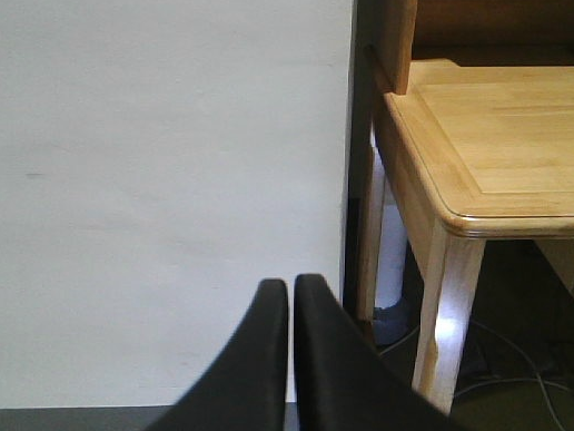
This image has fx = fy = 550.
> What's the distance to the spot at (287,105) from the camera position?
0.706 meters
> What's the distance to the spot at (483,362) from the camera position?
1.146 meters
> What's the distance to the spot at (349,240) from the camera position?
1.029 meters
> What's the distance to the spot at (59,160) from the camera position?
0.796 meters
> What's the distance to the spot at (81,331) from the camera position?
0.991 meters
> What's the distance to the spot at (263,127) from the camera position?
0.713 meters
